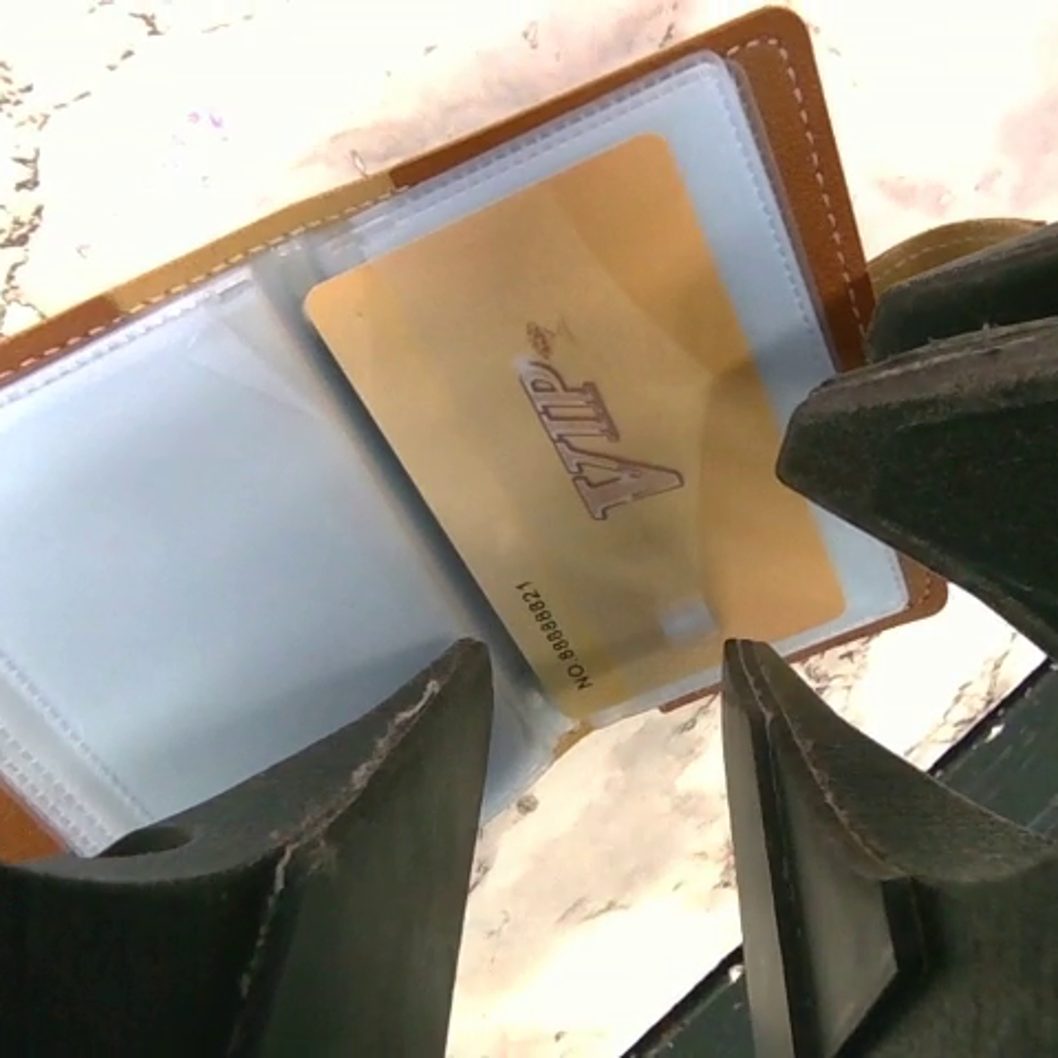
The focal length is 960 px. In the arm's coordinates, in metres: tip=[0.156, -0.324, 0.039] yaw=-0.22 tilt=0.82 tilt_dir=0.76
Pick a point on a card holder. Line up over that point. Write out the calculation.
Card holder: at (93, 567)
Going straight down, the gripper lands at: (585, 645)
Offset right in the image ≈ -0.068 m
Offset up in the image ≈ 0.021 m
Image right, in the arm's axes = (cos(yaw), sin(yaw)) = (cos(-0.22), sin(-0.22)) = (0.976, -0.218)
Image up, in the arm's axes = (-sin(yaw), cos(yaw)) = (0.218, 0.976)
Move = offset right × image right + offset up × image up = -0.068 × (0.976, -0.218) + 0.021 × (0.218, 0.976) = (-0.062, 0.035) m
Target = tip + move = (0.156, -0.324) + (-0.062, 0.035) = (0.094, -0.289) m
Length of the move = √((-0.062)² + 0.035²) = 0.071 m
Lined up already (within 0.02 m)? 0.071 ≥ 0.02, so no
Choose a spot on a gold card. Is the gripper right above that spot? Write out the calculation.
Gold card: at (534, 336)
Going straight down, the gripper lands at: (585, 645)
Offset right in the image ≈ -0.012 m
Offset up in the image ≈ 0.050 m
Image right, in the arm's axes = (cos(yaw), sin(yaw)) = (cos(-0.22), sin(-0.22)) = (0.976, -0.218)
Image up, in the arm's axes = (-sin(yaw), cos(yaw)) = (0.218, 0.976)
Move = offset right × image right + offset up × image up = -0.012 × (0.976, -0.218) + 0.050 × (0.218, 0.976) = (-0.001, 0.051) m
Target = tip + move = (0.156, -0.324) + (-0.001, 0.051) = (0.155, -0.273) m
Length of the move = √((-0.001)² + 0.051²) = 0.051 m
Lined up (within 0.02 m)? 0.051 ≥ 0.02, so no
